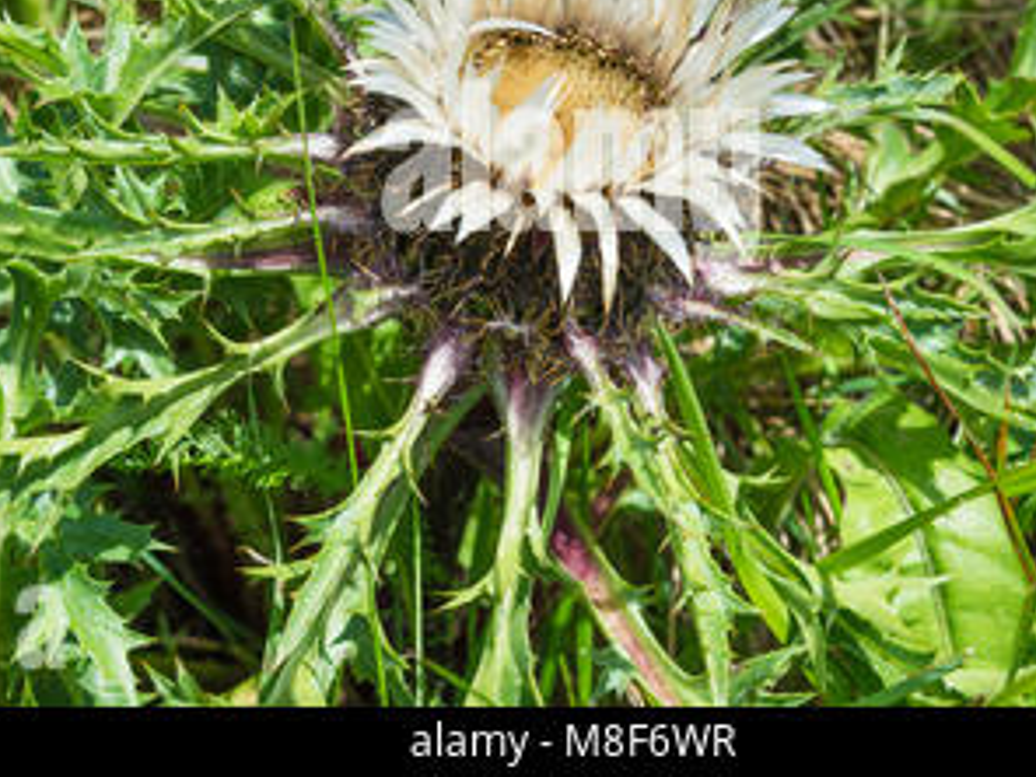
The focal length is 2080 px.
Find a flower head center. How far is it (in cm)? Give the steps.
Position in the image: (572, 68)
Endpoints: (470, 54), (659, 96)
Size in the image = √((659 - 470)² + (96 - 54)²) = 194 px
Actual size ≈ 3.7 cm
Depth = focal length · actual size / size in the image = 2080 · 3.7 / 194 = 39.7 cm
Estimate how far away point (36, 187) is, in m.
0.386
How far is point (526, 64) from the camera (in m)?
0.398
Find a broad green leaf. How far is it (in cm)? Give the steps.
Position in the image: (936, 558)
Endpoints: (873, 414), (985, 694)
Size in the image = √((985 - 873)² + (694 - 414)²) = 302 px
Actual size ≈ 5.9 cm
Depth = focal length · actual size / size in the image = 2080 · 5.9 / 302 = 40.6 cm
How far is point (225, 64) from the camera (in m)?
0.406
